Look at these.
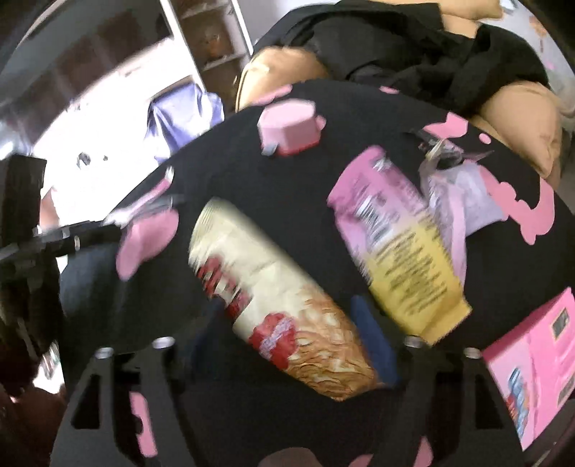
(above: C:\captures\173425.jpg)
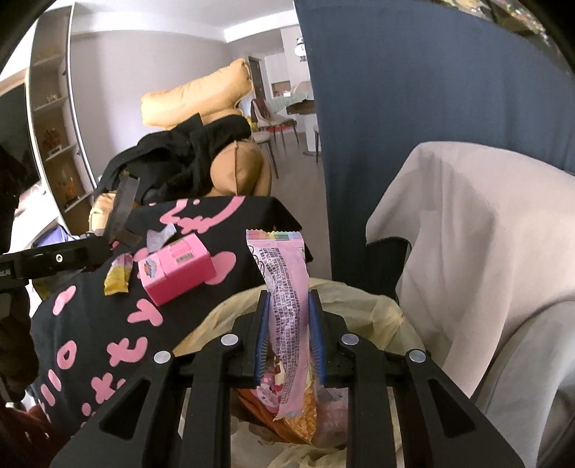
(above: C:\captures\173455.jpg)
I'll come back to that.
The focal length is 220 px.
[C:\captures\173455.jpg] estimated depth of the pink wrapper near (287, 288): 4.6 inches.
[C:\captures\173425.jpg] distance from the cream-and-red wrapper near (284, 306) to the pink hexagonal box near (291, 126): 6.6 inches.
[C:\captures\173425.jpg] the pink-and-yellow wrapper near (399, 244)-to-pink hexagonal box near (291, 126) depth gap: 3.2 inches.
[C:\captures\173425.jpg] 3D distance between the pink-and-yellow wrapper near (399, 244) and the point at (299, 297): 2.4 inches.
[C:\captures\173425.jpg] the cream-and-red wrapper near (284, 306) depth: 4.1 inches.
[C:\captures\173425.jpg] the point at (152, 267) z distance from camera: 6.8 inches.
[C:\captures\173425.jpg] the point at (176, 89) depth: 46.6 inches.
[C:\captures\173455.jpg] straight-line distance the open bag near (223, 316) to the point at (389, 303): 7.3 inches.
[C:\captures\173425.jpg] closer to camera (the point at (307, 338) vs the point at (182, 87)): The point at (307, 338).
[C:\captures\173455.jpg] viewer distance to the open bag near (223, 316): 9.1 inches.
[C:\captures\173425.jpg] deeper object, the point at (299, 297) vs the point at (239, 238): The point at (239, 238).
